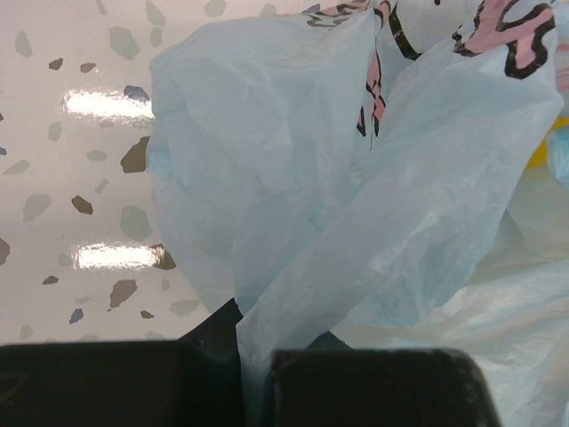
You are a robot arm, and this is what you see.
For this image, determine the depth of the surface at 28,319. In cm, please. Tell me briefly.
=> The range from the camera to the surface at 28,319 is 21.5 cm.
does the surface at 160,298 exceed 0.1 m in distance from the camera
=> yes
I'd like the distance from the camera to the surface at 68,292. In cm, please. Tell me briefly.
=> The camera sees the surface at 68,292 at a depth of 21.8 cm.
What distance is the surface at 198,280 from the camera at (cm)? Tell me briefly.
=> The surface at 198,280 has a depth from the camera of 22.6 cm.
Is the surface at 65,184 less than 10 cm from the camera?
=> no
